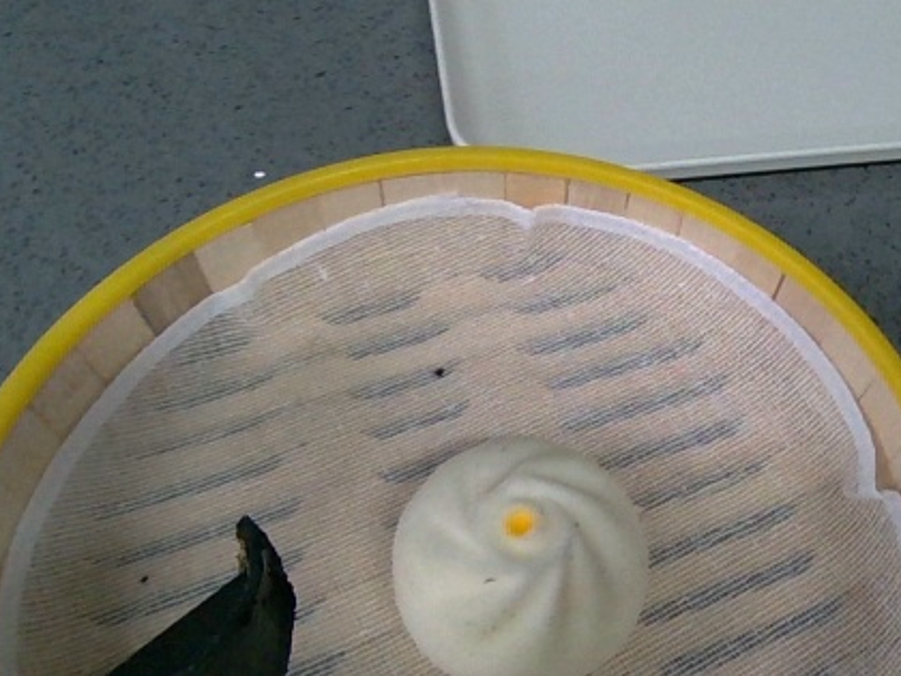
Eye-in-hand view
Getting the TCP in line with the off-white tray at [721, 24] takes 6.0 cm right and 2.8 cm up.
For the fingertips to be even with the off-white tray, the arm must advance 33.2 cm.
